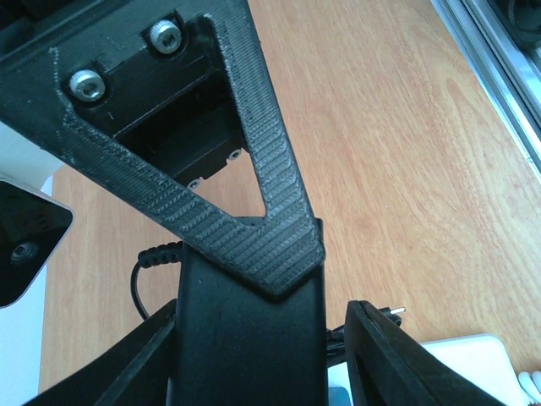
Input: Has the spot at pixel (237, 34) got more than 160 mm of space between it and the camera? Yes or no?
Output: No.
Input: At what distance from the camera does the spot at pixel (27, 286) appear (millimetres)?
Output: 122 mm.
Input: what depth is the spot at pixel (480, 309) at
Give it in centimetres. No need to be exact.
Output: 26 cm.
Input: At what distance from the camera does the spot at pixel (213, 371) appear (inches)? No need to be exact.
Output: 3 in.
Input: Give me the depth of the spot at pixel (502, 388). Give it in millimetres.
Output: 216 mm.
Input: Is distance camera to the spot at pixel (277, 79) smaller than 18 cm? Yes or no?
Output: No.
